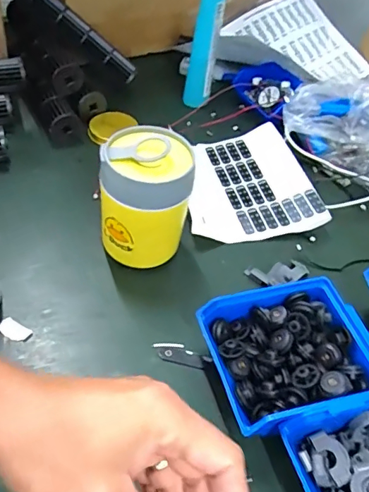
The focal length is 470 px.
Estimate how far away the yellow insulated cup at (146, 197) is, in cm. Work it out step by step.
Edges: (146, 125), (146, 269)
Physical span: about 15.1 cm
Span in pixels = 269 - 125 = 144 px
Distance from the camera = focal length * physical span / span in pixels = 470 * 15.1 / 144 = 49.3 cm
